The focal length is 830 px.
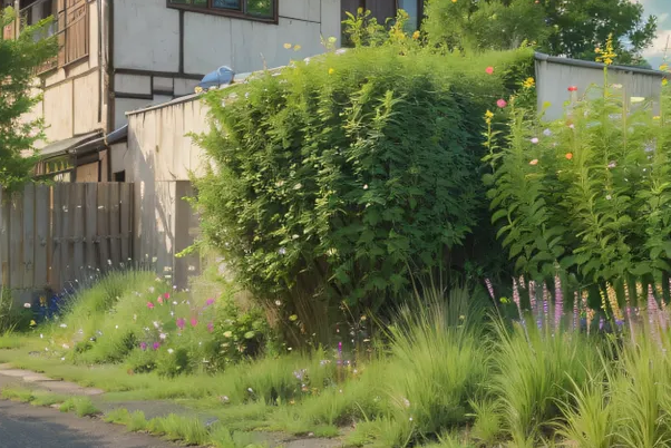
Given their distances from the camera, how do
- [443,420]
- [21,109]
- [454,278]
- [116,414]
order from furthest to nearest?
[21,109], [454,278], [116,414], [443,420]

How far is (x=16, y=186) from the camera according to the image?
1161cm

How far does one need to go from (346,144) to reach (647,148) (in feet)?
8.09

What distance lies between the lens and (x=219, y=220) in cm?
779

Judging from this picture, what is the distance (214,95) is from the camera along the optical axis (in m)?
7.87

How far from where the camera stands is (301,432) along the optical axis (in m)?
5.73

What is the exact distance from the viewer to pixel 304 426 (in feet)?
18.8

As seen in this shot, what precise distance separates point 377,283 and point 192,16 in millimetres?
10852

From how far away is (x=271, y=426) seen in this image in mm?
5865

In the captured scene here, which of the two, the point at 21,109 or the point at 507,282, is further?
the point at 21,109

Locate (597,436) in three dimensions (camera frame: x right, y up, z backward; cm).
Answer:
(144, -116, -451)

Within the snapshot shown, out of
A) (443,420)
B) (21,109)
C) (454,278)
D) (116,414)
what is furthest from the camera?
(21,109)

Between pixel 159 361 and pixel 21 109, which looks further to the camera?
pixel 21 109

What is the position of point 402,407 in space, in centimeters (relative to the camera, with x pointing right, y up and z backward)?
(45, -122, -548)

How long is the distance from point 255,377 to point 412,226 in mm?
1799

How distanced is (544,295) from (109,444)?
3202mm

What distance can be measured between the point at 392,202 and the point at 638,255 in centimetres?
201

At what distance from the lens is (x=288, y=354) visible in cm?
754

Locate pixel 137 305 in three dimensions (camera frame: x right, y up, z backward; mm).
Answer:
(-2264, -938, -9514)

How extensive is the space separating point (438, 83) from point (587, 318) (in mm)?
2692

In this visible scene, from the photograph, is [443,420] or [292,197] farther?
[292,197]

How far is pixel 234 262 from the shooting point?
775 centimetres

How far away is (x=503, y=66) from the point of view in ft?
26.8
